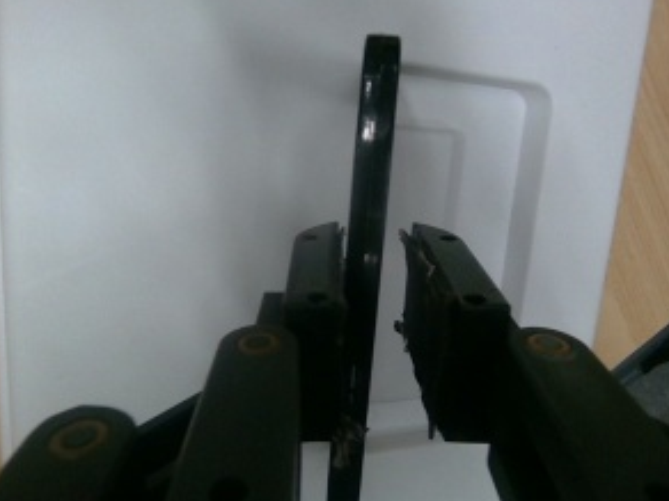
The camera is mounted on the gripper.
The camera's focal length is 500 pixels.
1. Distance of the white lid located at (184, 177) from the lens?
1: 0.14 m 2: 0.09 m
1
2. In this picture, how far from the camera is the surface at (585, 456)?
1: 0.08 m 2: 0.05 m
2
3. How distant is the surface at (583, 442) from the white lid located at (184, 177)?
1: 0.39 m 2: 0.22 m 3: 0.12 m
3
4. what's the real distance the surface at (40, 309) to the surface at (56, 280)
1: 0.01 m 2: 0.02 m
1
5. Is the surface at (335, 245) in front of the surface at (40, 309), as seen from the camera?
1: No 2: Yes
2
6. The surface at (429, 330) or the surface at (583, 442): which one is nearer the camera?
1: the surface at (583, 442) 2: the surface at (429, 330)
1
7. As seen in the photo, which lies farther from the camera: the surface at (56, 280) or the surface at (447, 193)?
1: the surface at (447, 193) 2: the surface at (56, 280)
1
